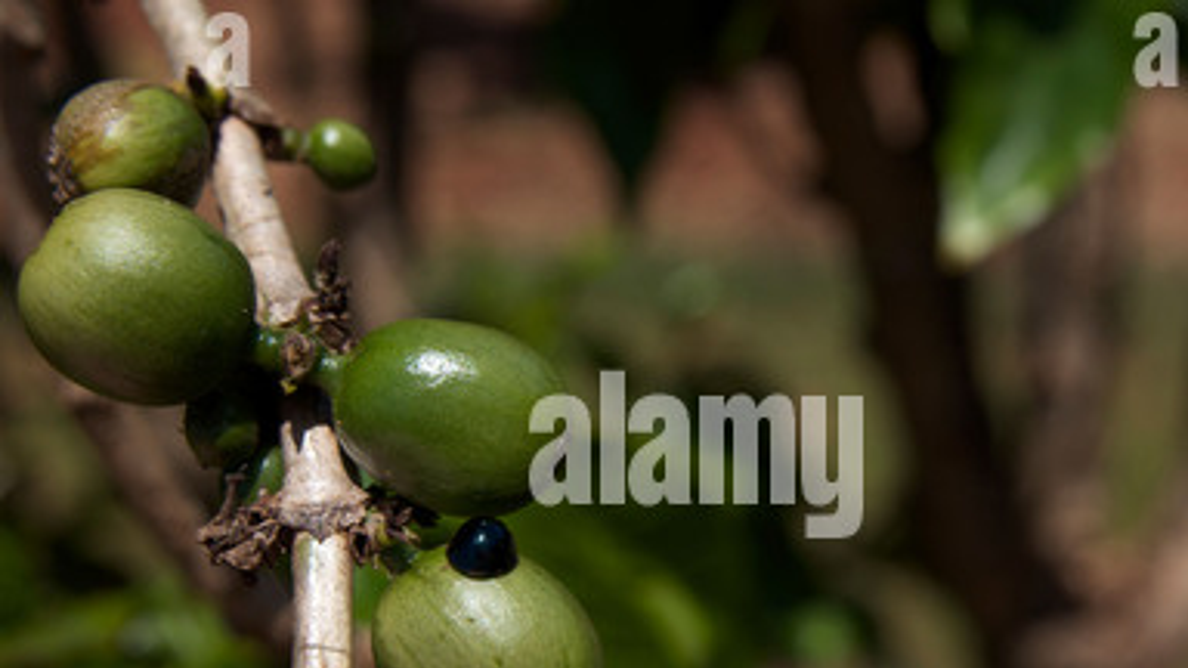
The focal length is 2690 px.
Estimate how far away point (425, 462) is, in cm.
17.4
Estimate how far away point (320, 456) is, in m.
0.177
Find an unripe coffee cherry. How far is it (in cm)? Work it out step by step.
Location: (137, 298)
Edges: (32, 255), (249, 344)
Apparent span = √((249 - 32)² + (344 - 255)²) = 235 px
Actual span ≈ 1.5 cm
Depth = focal length × actual span / apparent span = 2690 × 1.5 / 235 = 17.2 cm
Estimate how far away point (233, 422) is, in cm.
17.9
